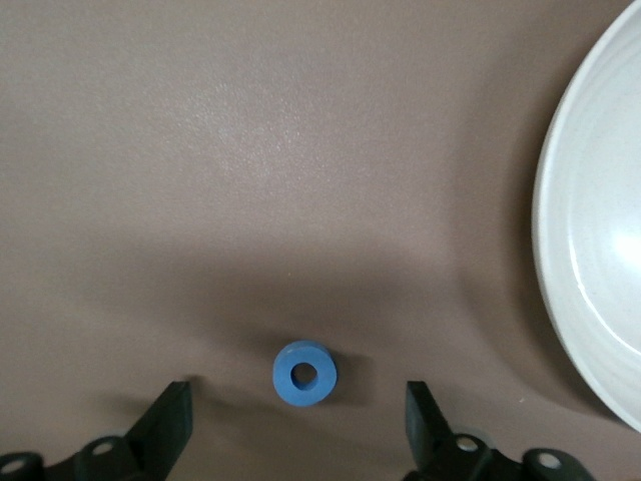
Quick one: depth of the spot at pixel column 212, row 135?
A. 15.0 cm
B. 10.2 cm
A
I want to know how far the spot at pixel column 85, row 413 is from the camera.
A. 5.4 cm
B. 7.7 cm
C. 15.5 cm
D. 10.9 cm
C
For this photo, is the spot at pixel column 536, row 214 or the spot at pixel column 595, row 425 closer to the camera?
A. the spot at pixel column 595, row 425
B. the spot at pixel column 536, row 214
B
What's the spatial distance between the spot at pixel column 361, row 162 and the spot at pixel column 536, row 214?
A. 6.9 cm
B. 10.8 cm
A
